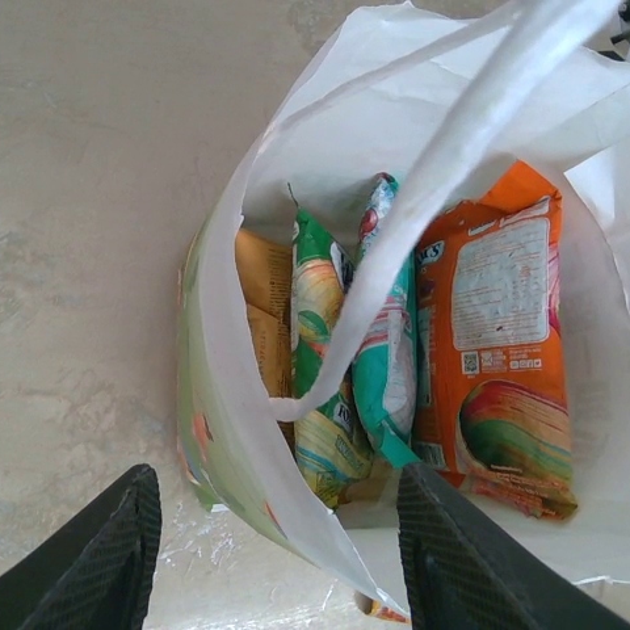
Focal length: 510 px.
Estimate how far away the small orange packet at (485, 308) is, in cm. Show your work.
Physical size ~ 15.7 cm
Endpoints: (480, 200), (495, 498)
Apparent size = sqrt((495 - 480)**2 + (498 - 200)**2) = 298 px
Depth = focal length * physical size / apparent size = 510 * 15.7 / 298 = 26.9 cm
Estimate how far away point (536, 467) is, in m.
0.232
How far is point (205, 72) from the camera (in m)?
0.409
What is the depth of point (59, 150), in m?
0.362
